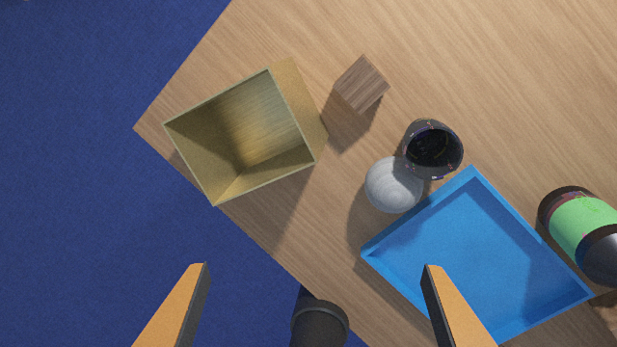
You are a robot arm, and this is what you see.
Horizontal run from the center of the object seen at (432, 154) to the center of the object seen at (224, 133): 19 cm
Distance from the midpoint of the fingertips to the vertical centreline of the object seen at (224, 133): 11 cm
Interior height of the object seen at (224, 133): 10 cm
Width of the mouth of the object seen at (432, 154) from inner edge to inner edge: 5 cm
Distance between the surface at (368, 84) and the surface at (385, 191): 11 cm
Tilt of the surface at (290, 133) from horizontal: 0°
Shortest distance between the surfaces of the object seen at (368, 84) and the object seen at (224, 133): 3 cm
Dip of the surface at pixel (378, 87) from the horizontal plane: 0°
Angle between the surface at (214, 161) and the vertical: 0°
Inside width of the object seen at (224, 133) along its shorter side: 10 cm
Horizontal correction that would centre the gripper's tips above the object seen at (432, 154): 9 cm
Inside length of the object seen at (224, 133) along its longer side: 12 cm
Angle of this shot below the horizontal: 66°
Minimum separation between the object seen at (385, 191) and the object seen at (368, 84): 6 cm
